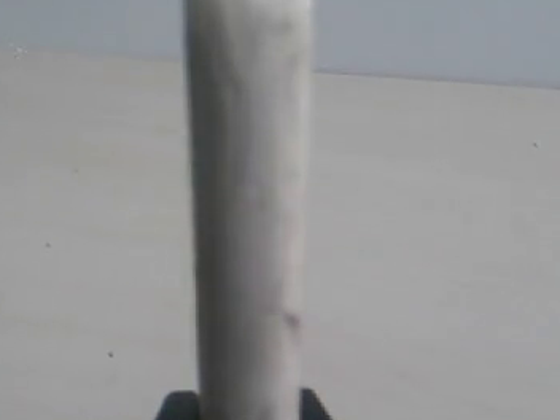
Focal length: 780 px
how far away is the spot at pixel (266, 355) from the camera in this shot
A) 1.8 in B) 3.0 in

B

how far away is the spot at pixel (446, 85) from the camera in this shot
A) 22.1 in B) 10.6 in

A

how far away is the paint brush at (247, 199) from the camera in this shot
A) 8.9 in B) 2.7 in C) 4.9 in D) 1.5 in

B

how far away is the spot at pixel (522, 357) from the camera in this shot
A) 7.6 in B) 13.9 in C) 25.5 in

B

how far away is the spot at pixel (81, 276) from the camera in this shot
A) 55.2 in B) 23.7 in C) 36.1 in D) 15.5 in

D

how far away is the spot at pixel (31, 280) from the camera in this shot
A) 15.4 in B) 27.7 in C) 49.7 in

A

